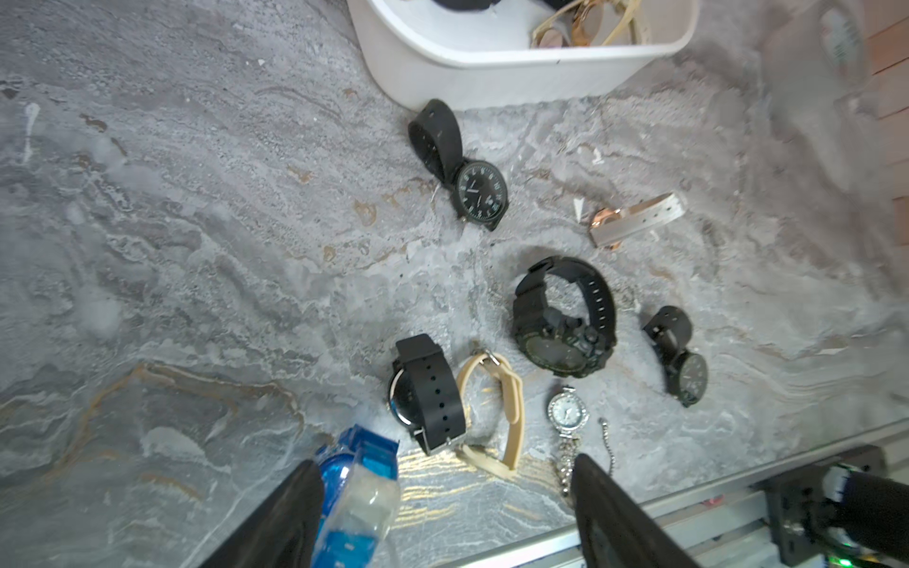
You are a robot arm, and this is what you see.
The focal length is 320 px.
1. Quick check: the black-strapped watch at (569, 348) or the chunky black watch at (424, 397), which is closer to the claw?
the chunky black watch
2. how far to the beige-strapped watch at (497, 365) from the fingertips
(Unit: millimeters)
roughly 108 mm
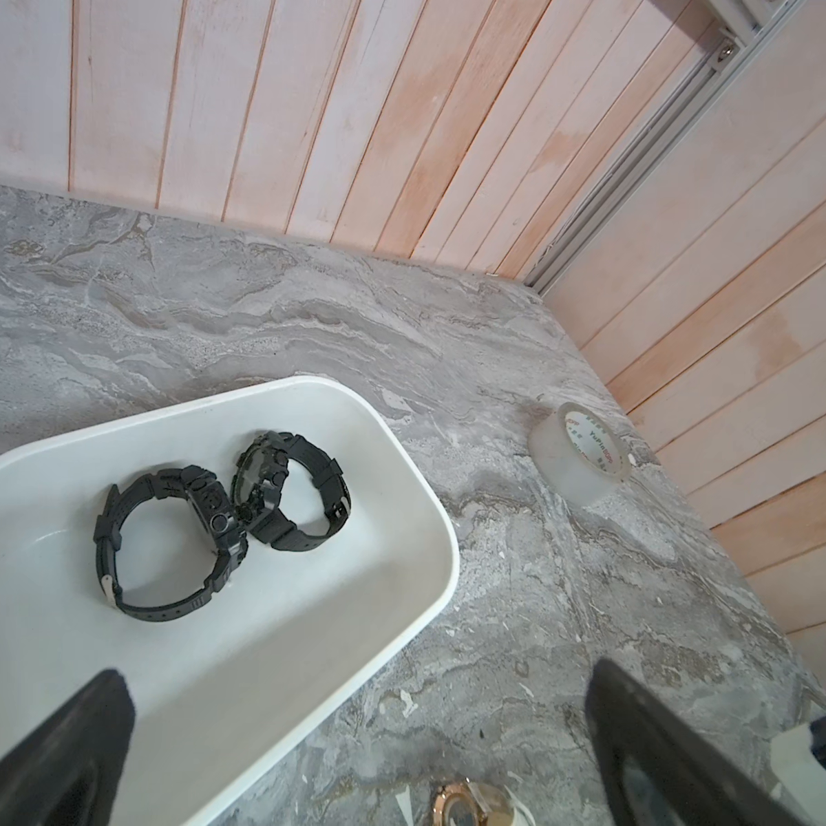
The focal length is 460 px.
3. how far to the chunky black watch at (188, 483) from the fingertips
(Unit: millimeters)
roughly 183 mm
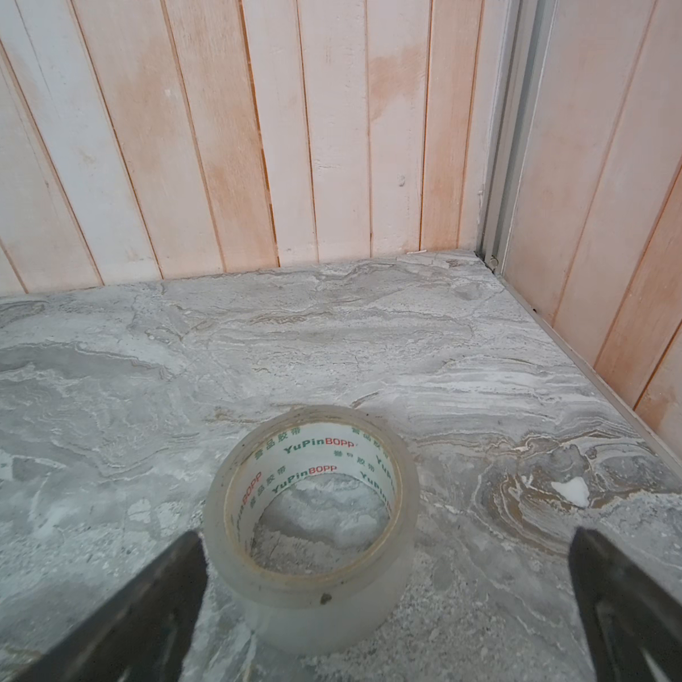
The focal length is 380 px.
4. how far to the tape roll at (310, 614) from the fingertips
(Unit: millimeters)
roughly 79 mm
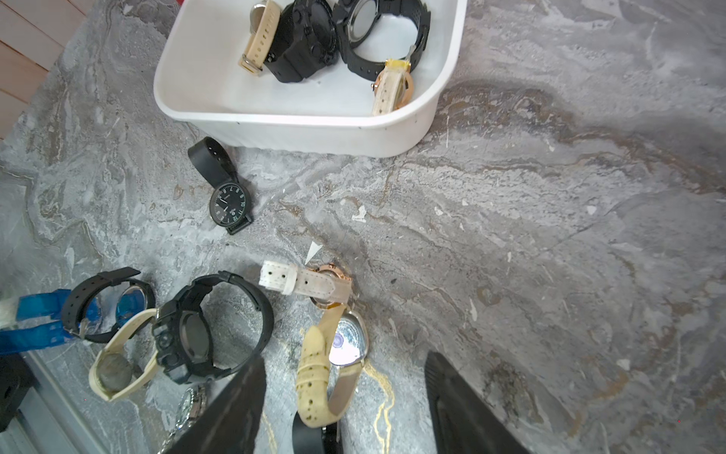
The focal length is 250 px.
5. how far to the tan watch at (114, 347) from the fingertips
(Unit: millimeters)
roughly 254 mm
